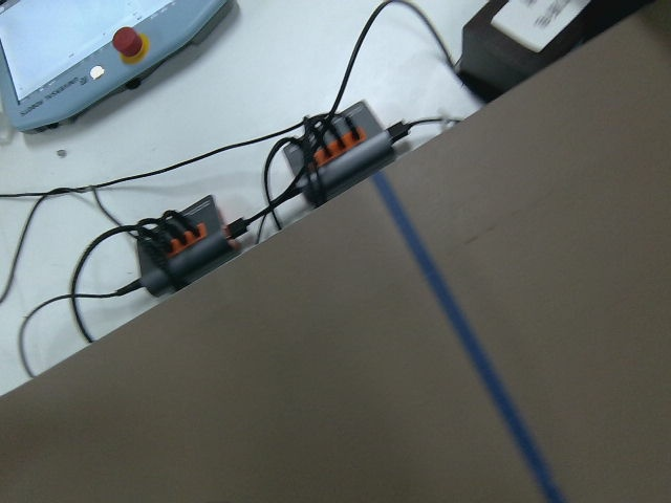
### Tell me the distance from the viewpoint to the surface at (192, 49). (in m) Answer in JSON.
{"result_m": 0.491}

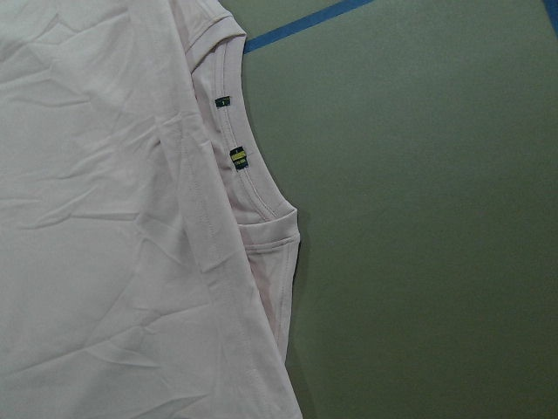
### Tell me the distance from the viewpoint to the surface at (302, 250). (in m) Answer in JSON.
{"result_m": 0.311}

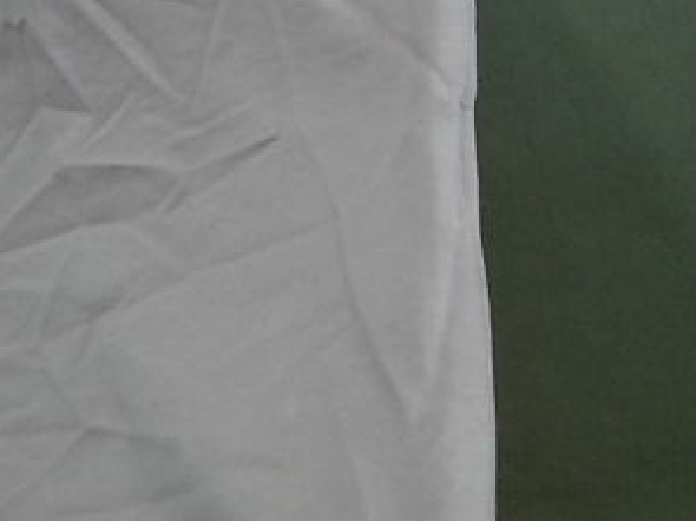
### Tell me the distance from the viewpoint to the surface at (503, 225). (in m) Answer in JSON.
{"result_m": 0.252}

